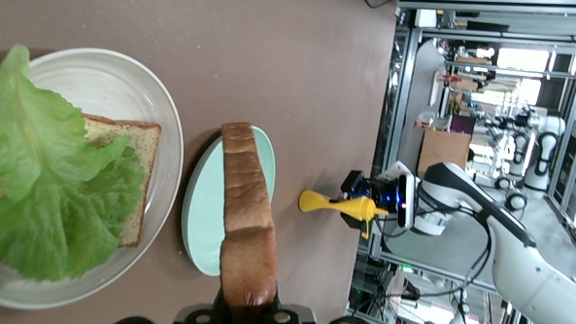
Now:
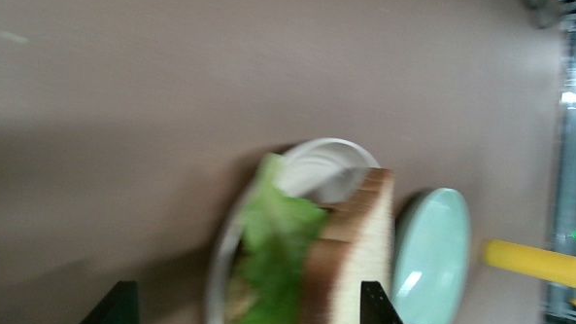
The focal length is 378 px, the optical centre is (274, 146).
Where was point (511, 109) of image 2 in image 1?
[335, 72]
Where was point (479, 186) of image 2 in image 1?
[296, 134]
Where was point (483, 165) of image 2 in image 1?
[301, 117]
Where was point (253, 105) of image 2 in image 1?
out of view
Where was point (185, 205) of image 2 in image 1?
out of view
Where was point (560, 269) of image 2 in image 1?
[352, 207]
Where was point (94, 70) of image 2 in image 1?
out of view
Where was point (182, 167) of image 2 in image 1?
out of view
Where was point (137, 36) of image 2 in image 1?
out of view
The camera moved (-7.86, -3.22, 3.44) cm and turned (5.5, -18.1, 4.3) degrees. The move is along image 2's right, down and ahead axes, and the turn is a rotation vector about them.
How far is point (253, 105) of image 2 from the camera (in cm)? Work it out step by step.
In image 1: out of view, so can't triangulate
Depth by eye: about 25.4 cm
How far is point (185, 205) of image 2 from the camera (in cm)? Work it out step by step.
In image 1: out of view, so can't triangulate
Depth by eye: about 22.3 cm
